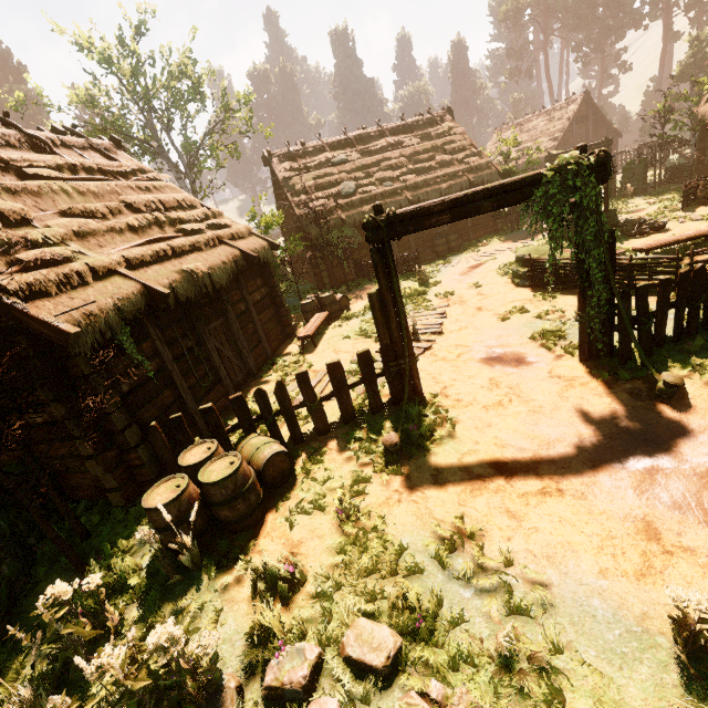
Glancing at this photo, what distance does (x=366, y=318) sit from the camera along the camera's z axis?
12.9m

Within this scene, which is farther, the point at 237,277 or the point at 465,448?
the point at 237,277

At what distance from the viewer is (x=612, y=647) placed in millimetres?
3045

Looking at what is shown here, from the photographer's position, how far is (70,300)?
5.74 m

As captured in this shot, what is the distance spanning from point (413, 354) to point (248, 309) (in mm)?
6302

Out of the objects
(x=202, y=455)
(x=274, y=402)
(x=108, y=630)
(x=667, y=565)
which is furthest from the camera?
(x=274, y=402)

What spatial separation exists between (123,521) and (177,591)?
7.70 ft

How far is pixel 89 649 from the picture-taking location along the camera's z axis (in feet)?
13.4

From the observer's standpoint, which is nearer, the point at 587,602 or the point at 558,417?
the point at 587,602

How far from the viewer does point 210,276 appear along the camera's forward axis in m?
8.94

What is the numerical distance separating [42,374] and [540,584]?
283 inches

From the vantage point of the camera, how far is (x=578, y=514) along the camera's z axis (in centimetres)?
431

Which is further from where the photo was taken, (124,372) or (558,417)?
(124,372)

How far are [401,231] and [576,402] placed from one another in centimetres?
418

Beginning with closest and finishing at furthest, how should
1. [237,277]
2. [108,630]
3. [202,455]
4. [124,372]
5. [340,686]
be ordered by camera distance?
[340,686], [108,630], [202,455], [124,372], [237,277]

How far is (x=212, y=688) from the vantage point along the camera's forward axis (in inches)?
128

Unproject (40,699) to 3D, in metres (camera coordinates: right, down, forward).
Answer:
(-3.07, 3.38, 3.46)

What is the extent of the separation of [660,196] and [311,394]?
23.5 m

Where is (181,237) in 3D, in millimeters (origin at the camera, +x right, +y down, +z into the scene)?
(-4533, -3075, 9328)

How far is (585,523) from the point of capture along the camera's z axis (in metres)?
4.18

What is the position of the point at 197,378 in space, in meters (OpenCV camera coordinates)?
(-3.67, 0.58, 8.30)

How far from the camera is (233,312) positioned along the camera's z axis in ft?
34.0

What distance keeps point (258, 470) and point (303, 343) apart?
21.3 feet
